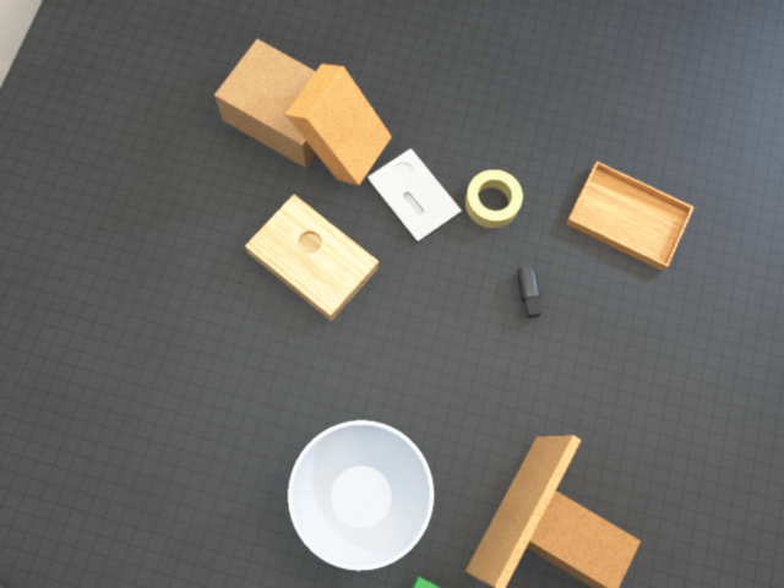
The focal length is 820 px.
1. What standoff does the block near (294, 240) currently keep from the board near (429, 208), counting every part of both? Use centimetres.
4.3
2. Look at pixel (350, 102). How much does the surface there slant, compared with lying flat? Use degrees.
56
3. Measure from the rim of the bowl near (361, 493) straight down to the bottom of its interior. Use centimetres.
5.2
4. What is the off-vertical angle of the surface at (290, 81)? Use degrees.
90
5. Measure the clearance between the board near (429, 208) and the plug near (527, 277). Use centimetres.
7.6
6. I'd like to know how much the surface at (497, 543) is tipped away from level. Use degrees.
78
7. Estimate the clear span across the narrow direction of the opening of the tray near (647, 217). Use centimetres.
6.3
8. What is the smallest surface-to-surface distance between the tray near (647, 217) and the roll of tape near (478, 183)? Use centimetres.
4.6
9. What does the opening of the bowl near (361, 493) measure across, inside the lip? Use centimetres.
10.8
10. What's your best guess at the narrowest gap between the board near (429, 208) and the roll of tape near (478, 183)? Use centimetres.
0.7
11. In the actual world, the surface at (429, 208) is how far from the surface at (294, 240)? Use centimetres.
12.9
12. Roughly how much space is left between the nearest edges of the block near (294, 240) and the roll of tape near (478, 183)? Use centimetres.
10.1
